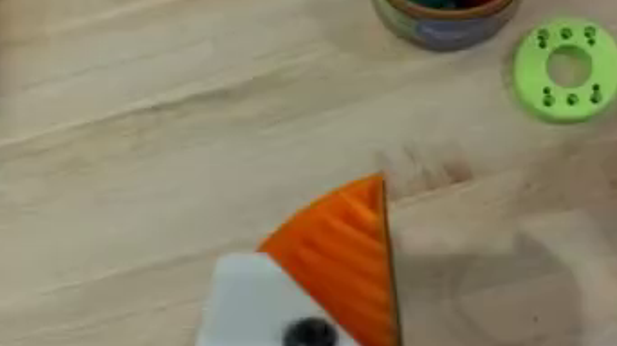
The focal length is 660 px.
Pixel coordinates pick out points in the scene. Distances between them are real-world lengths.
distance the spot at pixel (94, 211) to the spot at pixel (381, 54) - 28.9 centimeters.
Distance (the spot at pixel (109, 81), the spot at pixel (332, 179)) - 22.6 centimeters.
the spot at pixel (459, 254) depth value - 53.9 centimeters.
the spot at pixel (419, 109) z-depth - 57.4 centimeters.
